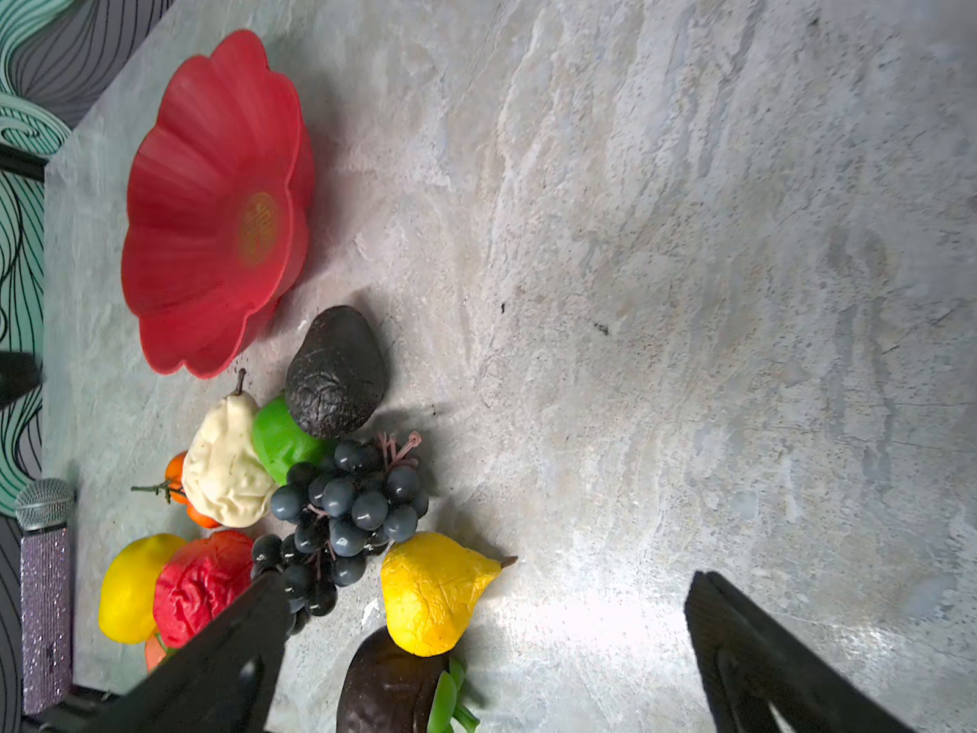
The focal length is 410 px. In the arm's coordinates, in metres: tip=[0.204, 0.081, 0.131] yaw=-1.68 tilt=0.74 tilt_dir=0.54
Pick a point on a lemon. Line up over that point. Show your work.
Lemon: pixel (134, 571)
Going straight down, the gripper lands at: (606, 491)
Offset right in the picture ≈ -0.370 m
Offset up in the picture ≈ -0.084 m
Picture right, in the arm's axes = (cos(yaw), sin(yaw)) = (cos(-1.68), sin(-1.68)) = (-0.109, -0.994)
Picture up, in the arm's axes = (-sin(yaw), cos(yaw)) = (0.994, -0.109)
Move = offset right × picture right + offset up × picture up = -0.370 × (-0.109, -0.994) + (-0.084) × (0.994, -0.109) = (-0.043, 0.377) m
Target = tip + move = (0.204, 0.081) + (-0.043, 0.377) = (0.161, 0.458) m
Length of the move = √((-0.043)² + 0.377²) = 0.379 m
Lined up before moving (within 0.02 m)? 0.379 ≥ 0.02, so no
